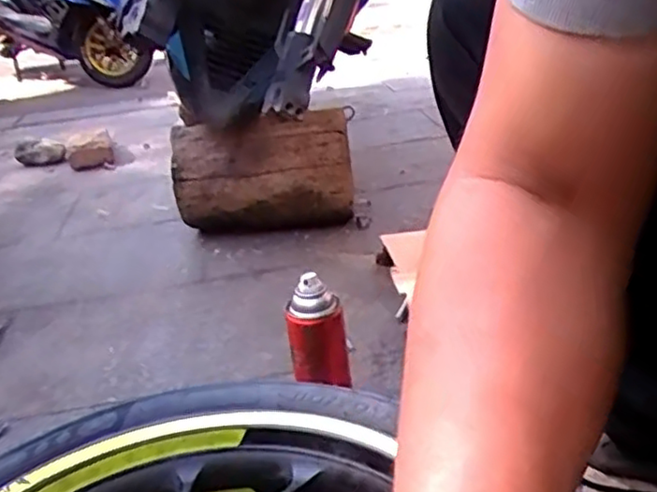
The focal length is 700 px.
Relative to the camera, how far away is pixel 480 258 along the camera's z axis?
0.301m

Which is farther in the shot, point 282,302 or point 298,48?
point 282,302

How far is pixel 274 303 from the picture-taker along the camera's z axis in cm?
105.3

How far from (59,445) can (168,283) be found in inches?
23.51

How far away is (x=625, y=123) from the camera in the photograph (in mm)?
302

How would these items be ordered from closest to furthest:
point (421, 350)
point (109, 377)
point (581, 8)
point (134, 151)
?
point (581, 8) < point (421, 350) < point (109, 377) < point (134, 151)

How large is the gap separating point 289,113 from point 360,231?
425mm

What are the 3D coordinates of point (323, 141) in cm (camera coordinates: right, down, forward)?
(-0.9, -18.6, 124.1)

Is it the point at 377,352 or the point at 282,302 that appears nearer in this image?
the point at 377,352

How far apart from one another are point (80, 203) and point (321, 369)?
115.4 centimetres

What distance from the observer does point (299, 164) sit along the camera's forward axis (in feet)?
4.071

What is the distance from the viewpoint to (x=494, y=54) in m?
0.337

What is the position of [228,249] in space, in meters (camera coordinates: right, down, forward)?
(-0.185, 0.006, 1.295)

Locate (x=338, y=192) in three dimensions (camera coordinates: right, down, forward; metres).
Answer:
(0.018, -0.098, 1.263)

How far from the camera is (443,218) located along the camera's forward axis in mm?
332

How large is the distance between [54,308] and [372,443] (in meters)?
0.751

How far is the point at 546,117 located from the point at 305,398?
14.52 inches

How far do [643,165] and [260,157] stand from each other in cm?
101.2

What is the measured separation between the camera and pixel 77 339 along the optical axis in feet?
3.385

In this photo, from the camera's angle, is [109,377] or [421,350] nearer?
[421,350]

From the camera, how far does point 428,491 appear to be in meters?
0.270

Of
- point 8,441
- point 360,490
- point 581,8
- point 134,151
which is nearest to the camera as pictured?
point 581,8

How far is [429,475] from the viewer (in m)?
0.275
